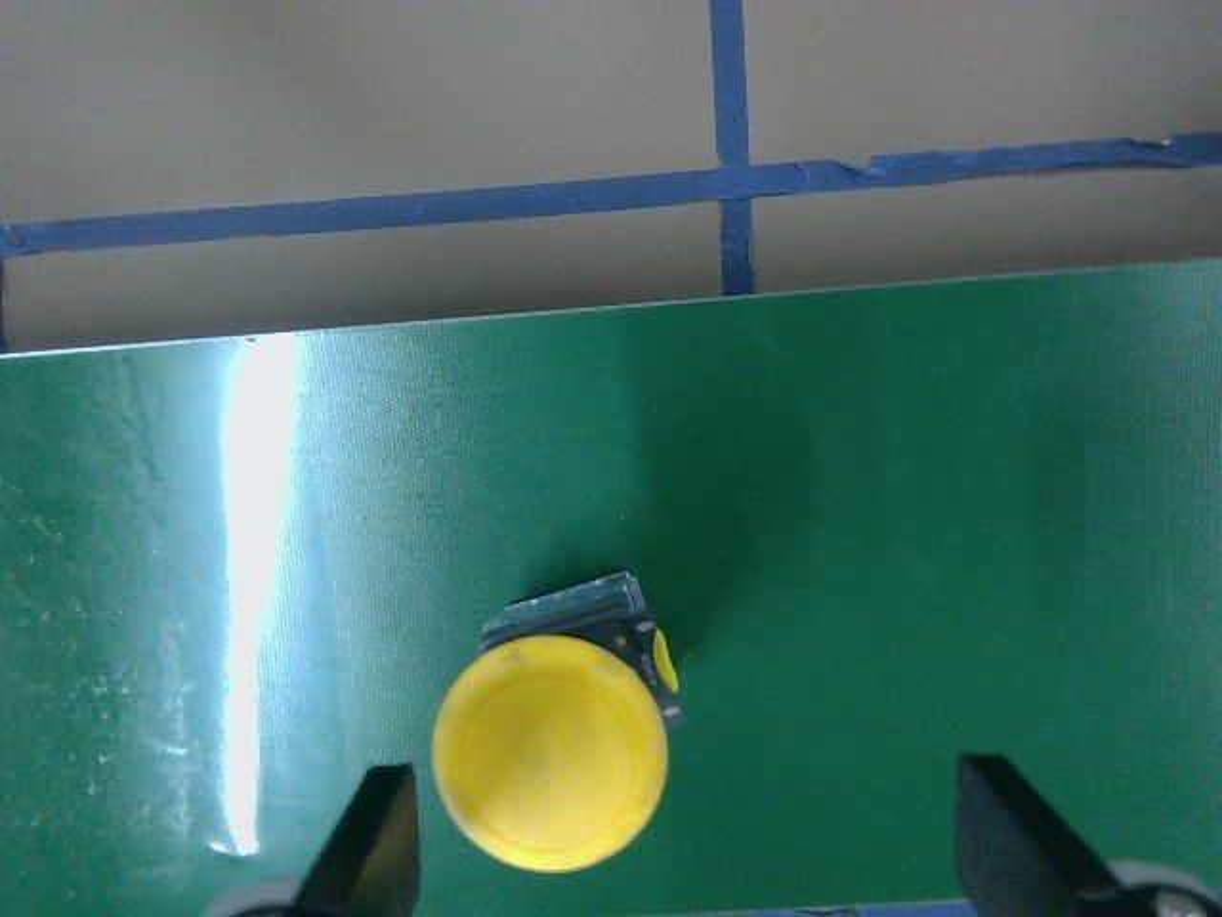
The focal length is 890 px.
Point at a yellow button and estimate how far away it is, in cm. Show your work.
Pixel: (548, 736)
Edges: (549, 637), (549, 870)
Apparent size = 870 − 637 = 233 px
Actual size ≈ 4.2 cm
Depth = focal length × actual size / apparent size = 890 × 4.2 / 233 = 16.0 cm
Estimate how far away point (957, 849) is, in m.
0.14
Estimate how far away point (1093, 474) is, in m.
0.21
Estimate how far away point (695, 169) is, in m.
0.27
